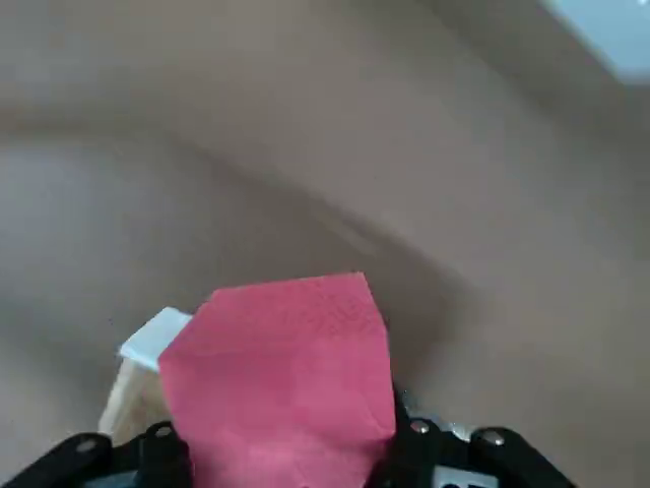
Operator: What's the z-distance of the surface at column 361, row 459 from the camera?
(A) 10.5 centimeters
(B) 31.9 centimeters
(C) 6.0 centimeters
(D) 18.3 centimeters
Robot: A
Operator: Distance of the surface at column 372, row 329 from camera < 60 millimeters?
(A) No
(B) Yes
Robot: A
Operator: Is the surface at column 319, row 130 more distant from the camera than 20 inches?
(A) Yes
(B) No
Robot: B
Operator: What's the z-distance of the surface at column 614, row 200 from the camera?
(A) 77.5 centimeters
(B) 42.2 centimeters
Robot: B
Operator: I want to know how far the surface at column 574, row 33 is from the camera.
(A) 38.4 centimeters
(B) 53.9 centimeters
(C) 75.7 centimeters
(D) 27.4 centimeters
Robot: A
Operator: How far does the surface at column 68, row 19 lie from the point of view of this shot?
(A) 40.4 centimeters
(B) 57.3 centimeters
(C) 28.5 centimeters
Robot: A
